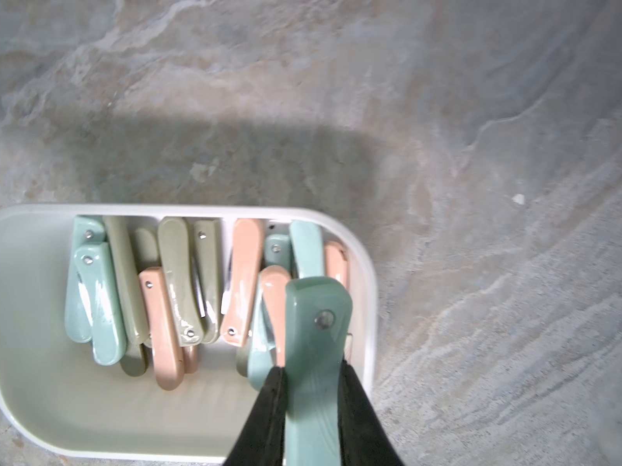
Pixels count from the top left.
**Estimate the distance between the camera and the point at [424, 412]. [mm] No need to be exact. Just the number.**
258

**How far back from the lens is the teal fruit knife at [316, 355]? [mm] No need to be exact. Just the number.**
86

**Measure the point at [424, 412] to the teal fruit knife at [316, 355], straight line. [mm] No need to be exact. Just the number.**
238

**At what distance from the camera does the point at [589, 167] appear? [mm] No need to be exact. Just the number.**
204

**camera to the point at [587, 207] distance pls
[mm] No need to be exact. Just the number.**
210

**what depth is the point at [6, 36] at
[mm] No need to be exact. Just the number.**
170

